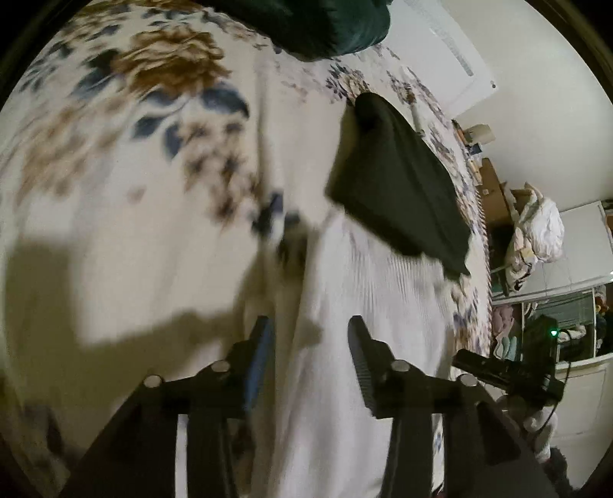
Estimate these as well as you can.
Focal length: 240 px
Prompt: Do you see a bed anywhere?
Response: yes

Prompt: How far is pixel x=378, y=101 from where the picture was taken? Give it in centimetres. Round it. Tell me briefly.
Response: Pixel x=378, y=101 sits about 30 cm away.

